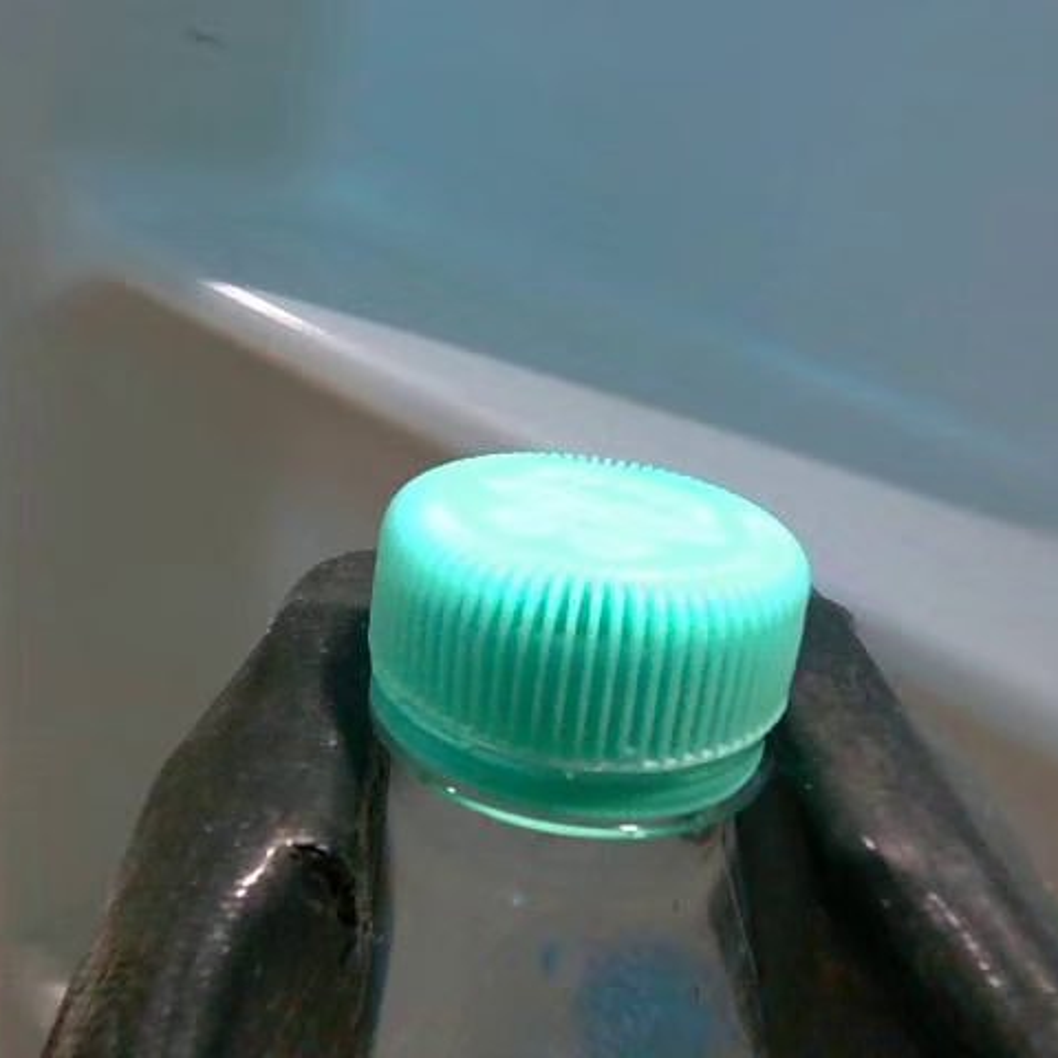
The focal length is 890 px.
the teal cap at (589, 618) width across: 3 centimetres
